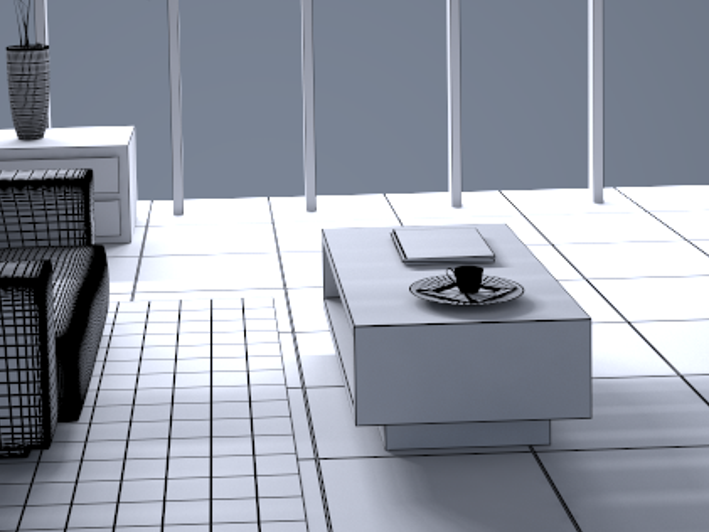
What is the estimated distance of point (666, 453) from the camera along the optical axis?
4285mm

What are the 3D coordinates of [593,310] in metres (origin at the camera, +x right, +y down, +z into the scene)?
(0.88, 0.15, 5.66)

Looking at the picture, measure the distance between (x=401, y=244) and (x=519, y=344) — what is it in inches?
33.4

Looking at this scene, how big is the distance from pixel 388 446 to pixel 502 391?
0.37 m

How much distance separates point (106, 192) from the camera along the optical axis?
21.9ft

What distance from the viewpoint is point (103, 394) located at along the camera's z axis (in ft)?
15.6

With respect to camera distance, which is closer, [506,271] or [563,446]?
[563,446]

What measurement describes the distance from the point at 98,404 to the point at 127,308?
1076 millimetres

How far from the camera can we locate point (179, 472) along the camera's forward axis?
13.6 feet

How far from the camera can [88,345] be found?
4.51 meters

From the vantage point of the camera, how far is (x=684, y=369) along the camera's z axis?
499 centimetres

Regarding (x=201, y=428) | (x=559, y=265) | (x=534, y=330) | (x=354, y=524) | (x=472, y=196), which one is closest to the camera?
(x=354, y=524)

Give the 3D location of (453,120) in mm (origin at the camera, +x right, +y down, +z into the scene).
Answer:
(492, -719, 7359)

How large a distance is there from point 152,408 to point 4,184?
3.90ft

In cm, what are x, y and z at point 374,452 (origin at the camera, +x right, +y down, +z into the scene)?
(5, 51, 429)

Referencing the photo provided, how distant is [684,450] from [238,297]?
211 centimetres

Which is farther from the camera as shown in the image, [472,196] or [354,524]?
[472,196]

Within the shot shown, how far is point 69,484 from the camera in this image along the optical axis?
4065 millimetres

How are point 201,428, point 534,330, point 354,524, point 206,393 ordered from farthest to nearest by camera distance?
1. point 206,393
2. point 201,428
3. point 534,330
4. point 354,524

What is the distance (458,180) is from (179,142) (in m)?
1.40

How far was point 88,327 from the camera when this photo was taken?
15.0 ft

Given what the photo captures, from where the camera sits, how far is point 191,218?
23.8 ft

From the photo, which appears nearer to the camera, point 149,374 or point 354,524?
point 354,524
